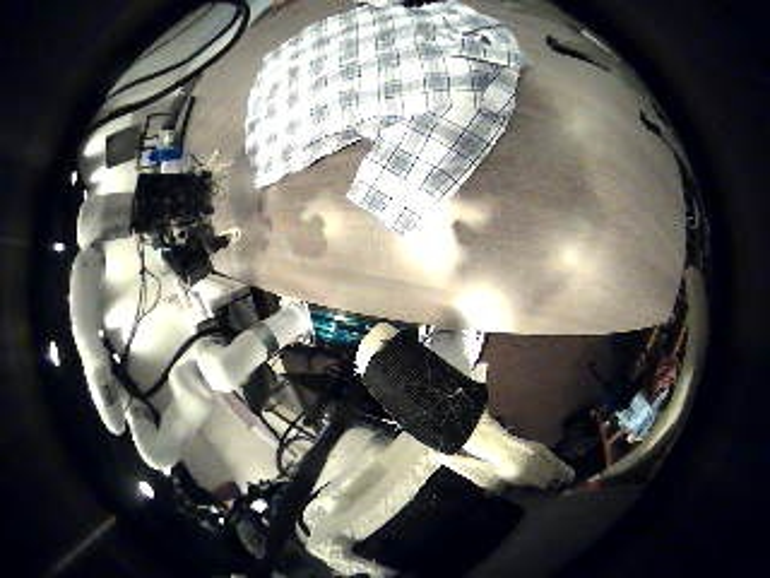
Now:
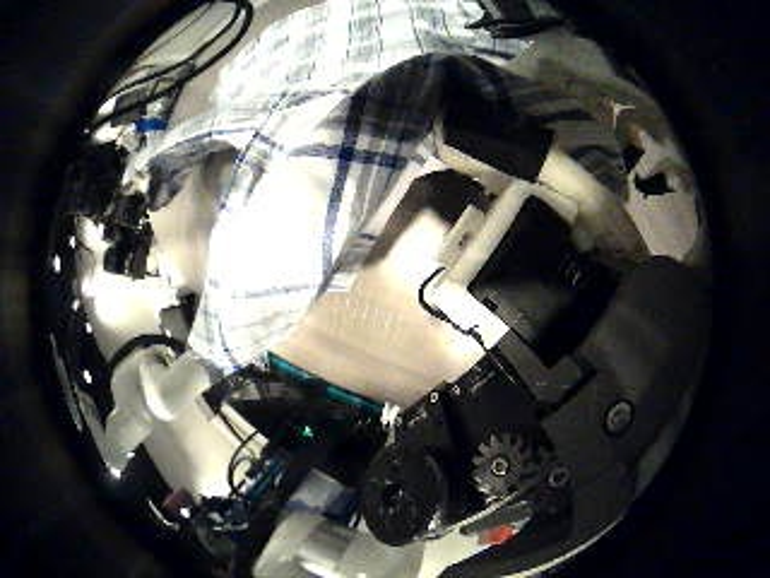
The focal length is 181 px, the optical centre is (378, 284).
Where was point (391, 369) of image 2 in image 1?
[417, 288]
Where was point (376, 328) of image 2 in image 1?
[404, 259]
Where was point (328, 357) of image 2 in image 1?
[373, 292]
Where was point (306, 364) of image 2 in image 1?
[356, 306]
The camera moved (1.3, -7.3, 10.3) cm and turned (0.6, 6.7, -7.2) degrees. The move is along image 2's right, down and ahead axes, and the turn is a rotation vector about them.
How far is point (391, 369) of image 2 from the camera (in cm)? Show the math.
In image 1: (417, 288)
Lens distortion: small
Without the rotation = (417, 288) rotated by (-0.6, -6.7, 7.2) degrees = (394, 293)
Shift in y = 293 - 369 = -76 px
Pixels from centre = 293 - 284 = 9 px
Depth = (focal length * move down - pixels from centre * move ahead) / shift = (181 * (-7.3) - 9 * 10.3) / (-76) = (-1321.3 - 92.7) / (-76) = -1414 / (-76) = 18.6 cm
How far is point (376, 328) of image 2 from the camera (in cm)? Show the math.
In image 1: (404, 259)
Lens distortion: small
Without the rotation = (404, 259) rotated by (-0.6, -6.7, 7.2) degrees = (385, 263)
Shift in y = 263 - 328 = -65 px
Pixels from centre = 263 - 284 = -21 px
Depth = (focal length * move down - pixels from centre * move ahead) / shift = (181 * (-7.3) - (-21) * 10.3) / (-65) = (-1321.3 - (-216.3)) / (-65) = -1105 / (-65) = 17.0 cm
